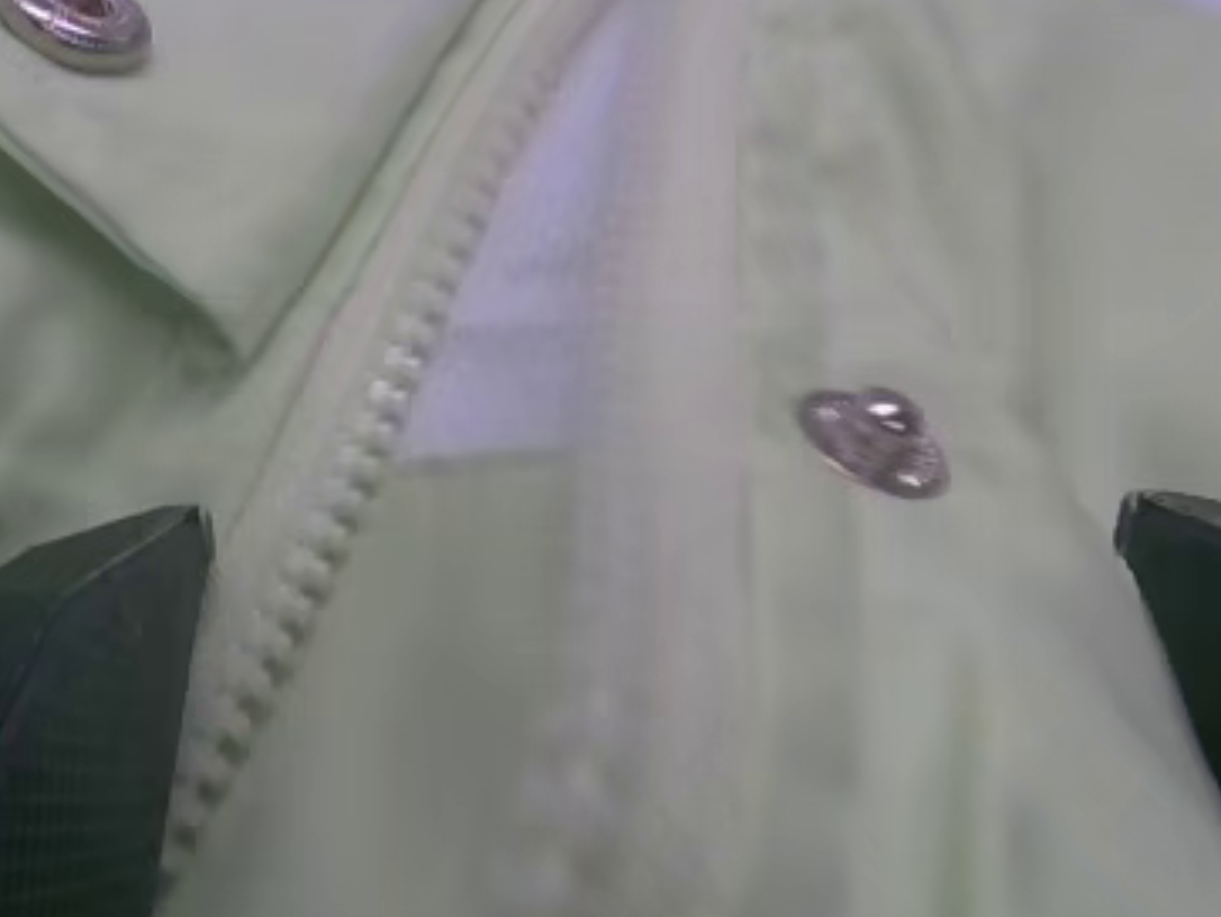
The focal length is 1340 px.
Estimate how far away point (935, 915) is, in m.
0.072
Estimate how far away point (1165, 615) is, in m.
0.088
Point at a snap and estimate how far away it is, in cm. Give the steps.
Pixel: (878, 439)
Endpoints: (826, 388), (936, 497)
Apparent span = sqrt((936 - 826)^2 + (497 - 388)^2) = 155 px
Real span: about 1.2 cm
Distance = focal length * real span / apparent span = 1340 * 1.2 / 155 = 10.4 cm
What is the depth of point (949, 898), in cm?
7.3
